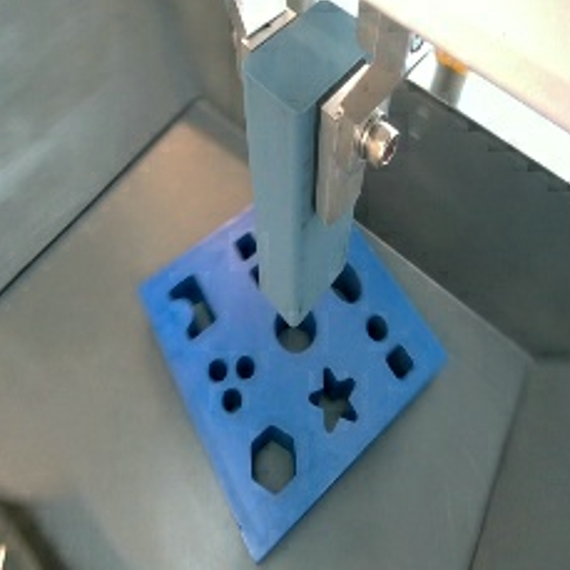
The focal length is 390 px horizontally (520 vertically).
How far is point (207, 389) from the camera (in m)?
0.363
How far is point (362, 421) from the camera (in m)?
0.353
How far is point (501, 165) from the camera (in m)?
0.371
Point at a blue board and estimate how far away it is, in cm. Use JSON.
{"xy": [280, 411], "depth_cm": 35.5}
